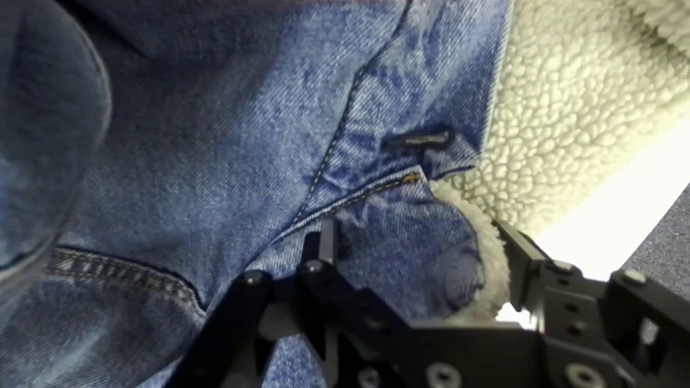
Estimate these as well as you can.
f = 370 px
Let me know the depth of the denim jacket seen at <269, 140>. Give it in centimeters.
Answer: 14.3cm.
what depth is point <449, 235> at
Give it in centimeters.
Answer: 14.8cm.
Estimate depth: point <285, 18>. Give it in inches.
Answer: 5.1in.
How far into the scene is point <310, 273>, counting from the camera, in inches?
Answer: 4.6in.
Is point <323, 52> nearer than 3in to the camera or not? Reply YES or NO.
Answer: NO.
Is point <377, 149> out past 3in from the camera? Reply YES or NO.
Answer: YES.
